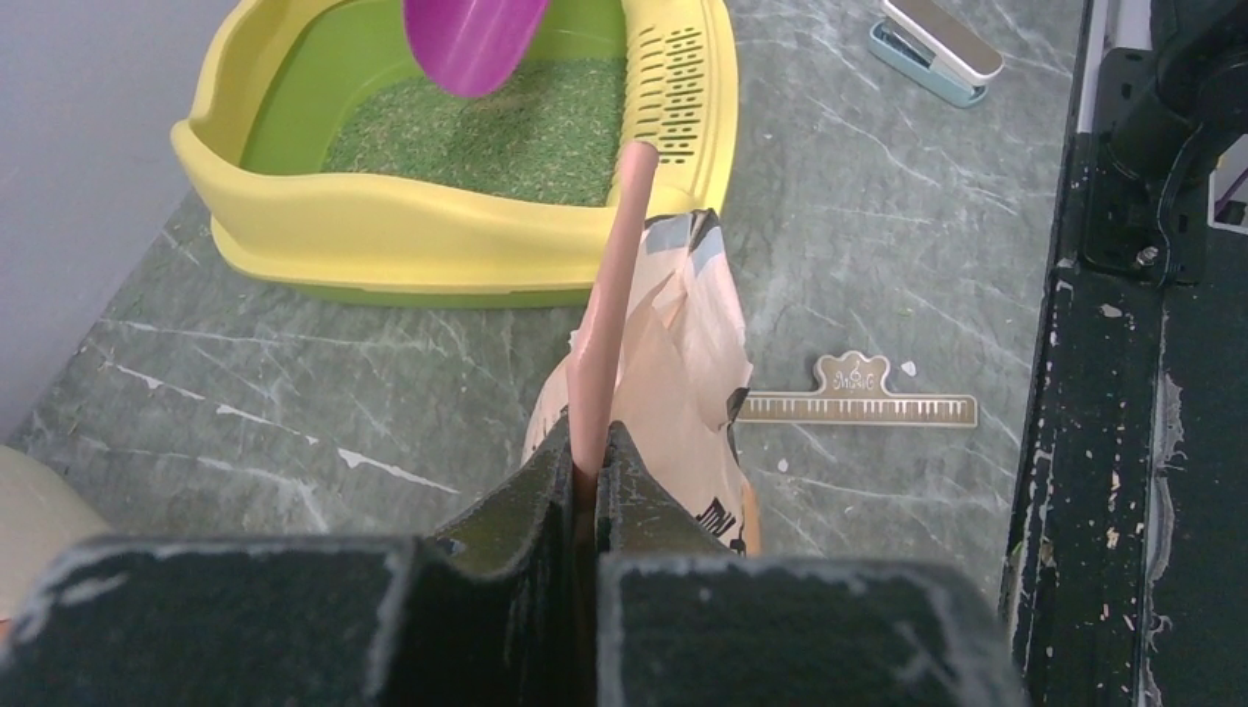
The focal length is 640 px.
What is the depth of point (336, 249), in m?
0.398
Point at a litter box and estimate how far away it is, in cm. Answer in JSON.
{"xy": [374, 239], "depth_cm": 38.4}
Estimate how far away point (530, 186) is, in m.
0.490
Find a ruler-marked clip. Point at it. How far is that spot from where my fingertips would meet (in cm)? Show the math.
Where the fingertips would meet: at (596, 432), depth ≈ 14.9 cm
Ruler-marked clip: at (851, 398), depth ≈ 40.9 cm
Forward = object depth − fingertip depth = 40.9 − 14.9 = 26.0 cm
Right of the fingertips ≈ 15.4 cm
Down from the fingertips ≈ 0.9 cm
Straight-line distance = √(forward² + right² + down²) = √(26.0² + 15.4² + 0.9²) = 30.2 cm
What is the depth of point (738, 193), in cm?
49.1
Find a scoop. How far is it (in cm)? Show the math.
Pixel: (470, 36)
Edges: (411, 49), (526, 49)
Size in the image = 526 − 411 = 115 px
Real size ≈ 5.1 cm
Distance = focal length × real size ÷ size in the image = 640 × 5.1 ÷ 115 = 28.4 cm
